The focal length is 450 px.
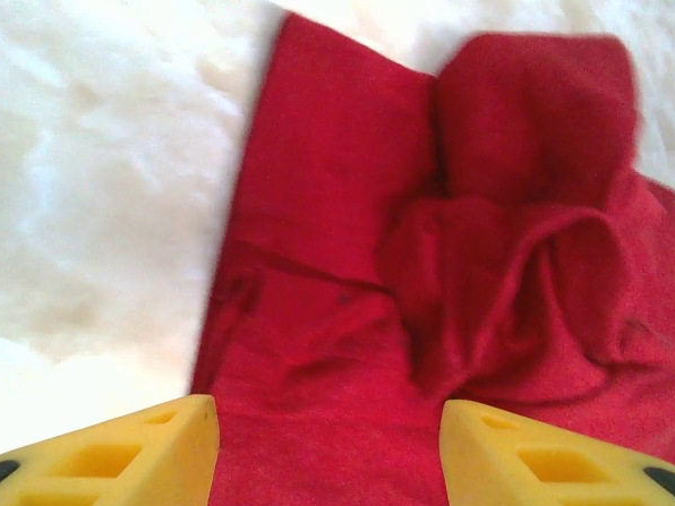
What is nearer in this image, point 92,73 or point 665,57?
point 92,73

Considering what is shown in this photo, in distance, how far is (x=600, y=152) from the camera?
152 mm

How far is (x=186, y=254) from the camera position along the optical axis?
17.5cm

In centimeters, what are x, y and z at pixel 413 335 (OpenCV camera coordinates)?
(3.3, 3.6, 19.5)

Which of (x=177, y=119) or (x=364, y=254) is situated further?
(x=364, y=254)

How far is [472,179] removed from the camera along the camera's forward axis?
0.196 metres

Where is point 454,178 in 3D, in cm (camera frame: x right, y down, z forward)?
(5.3, -3.4, 20.5)

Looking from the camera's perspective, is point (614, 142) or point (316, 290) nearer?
point (614, 142)

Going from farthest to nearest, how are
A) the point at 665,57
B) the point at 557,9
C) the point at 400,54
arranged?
the point at 665,57, the point at 557,9, the point at 400,54

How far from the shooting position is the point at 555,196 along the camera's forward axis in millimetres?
163

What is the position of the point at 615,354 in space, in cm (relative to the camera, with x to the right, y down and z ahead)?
(9.7, 3.5, 15.5)

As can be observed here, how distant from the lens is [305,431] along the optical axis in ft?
0.592

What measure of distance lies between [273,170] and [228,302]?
0.059 metres

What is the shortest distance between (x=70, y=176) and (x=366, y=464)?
16.6cm

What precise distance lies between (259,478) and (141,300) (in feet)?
0.272

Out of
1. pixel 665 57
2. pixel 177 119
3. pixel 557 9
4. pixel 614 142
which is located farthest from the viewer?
pixel 665 57

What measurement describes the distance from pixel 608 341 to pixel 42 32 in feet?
0.759

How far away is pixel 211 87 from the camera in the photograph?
18.9 centimetres

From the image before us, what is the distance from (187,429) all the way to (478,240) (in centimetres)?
13.1

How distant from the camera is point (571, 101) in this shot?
0.538 ft

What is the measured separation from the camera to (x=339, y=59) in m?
0.210

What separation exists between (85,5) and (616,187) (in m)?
0.205

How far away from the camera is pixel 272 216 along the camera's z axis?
0.186 meters
